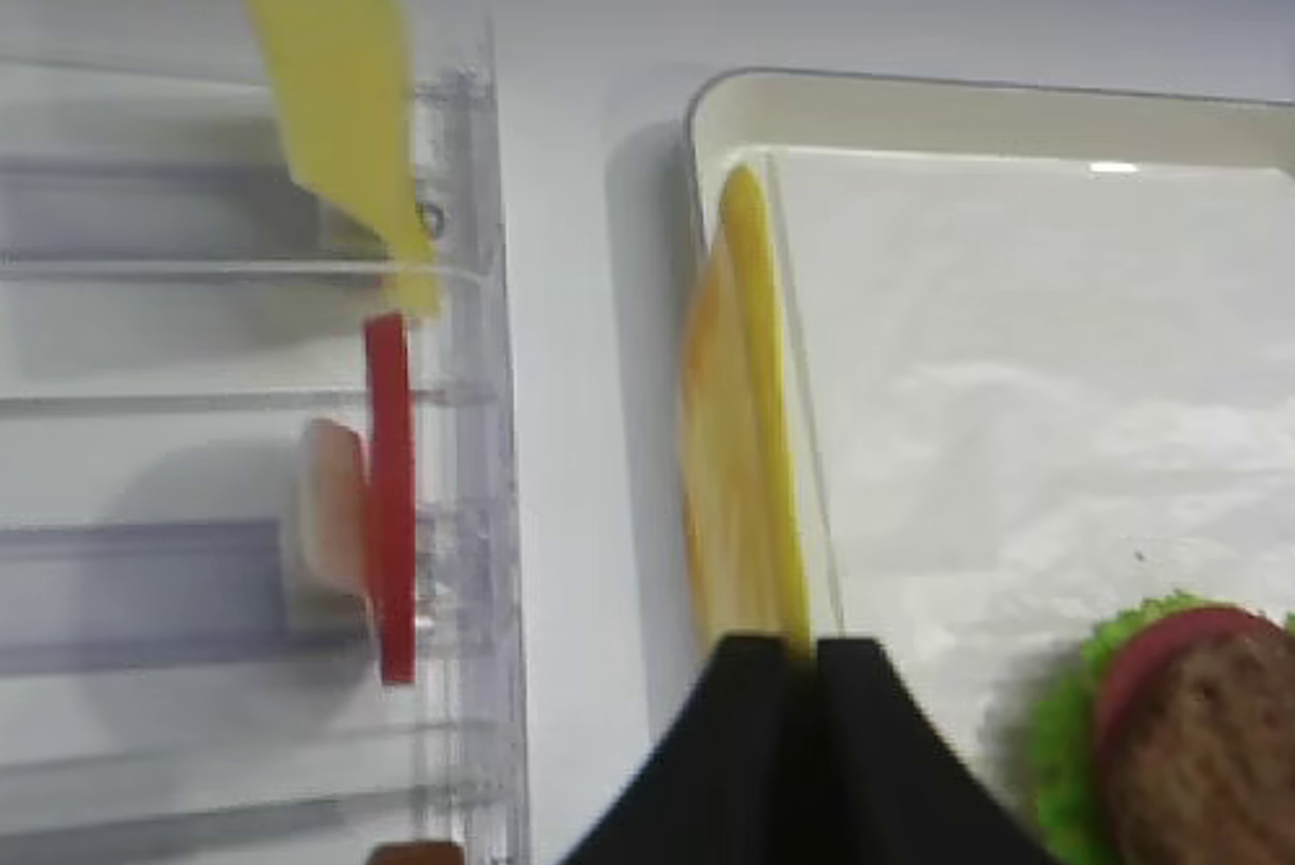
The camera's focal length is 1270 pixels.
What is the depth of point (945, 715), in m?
0.337
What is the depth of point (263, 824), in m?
0.288
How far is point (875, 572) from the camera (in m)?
0.351
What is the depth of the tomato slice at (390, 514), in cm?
27.1
